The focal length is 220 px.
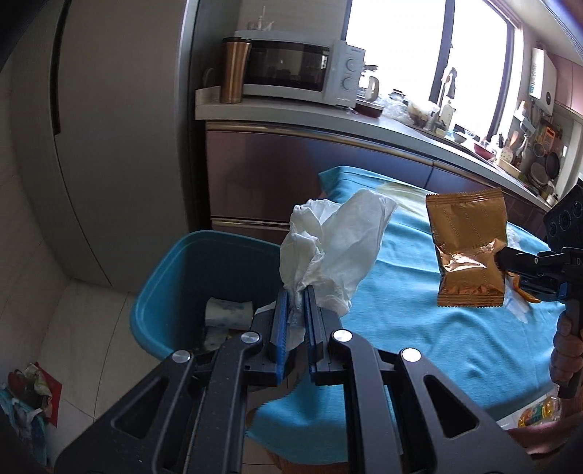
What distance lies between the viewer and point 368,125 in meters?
0.548

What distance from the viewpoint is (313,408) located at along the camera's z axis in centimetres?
11.9

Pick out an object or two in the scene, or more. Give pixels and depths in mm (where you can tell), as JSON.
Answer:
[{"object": "orange peel", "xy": [524, 293]}, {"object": "blue bin", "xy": [171, 277], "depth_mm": 277}, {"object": "grey fridge", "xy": [102, 146]}, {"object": "copper tumbler", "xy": [233, 69], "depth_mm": 466}, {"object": "crumpled white tissue", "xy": [335, 248], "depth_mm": 131}, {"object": "counter", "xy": [328, 117], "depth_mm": 533}]

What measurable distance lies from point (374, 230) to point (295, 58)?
0.719m

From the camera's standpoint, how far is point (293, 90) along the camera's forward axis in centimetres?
63.1

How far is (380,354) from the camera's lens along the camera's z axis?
73mm

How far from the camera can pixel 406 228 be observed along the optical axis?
1.006ft

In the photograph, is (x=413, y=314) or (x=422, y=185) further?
(x=422, y=185)

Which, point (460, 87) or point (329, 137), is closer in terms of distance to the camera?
point (329, 137)

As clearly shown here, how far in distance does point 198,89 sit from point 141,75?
16.5 cm

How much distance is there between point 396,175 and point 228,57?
0.614 m

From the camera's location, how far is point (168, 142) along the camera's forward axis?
1.486 ft

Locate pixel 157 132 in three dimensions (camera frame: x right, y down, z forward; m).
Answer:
(-0.331, -0.253, 0.431)

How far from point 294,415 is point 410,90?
1.485 m

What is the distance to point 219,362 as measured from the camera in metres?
0.063

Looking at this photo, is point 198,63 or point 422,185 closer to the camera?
point 198,63

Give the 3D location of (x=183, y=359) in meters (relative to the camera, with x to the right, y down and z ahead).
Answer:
(-0.039, 0.043, 0.063)

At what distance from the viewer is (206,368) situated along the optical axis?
0.214 feet
